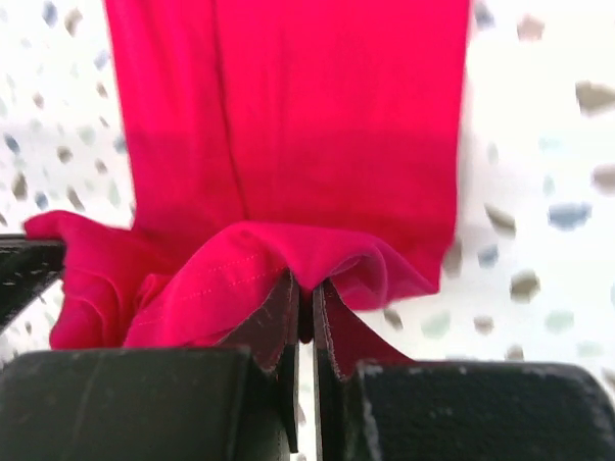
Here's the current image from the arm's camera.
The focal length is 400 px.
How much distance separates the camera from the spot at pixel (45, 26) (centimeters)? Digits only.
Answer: 28.8
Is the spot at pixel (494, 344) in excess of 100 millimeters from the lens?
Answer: Yes
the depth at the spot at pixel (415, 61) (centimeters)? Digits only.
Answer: 20.1
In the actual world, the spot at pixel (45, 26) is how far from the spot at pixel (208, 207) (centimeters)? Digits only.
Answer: 18.4
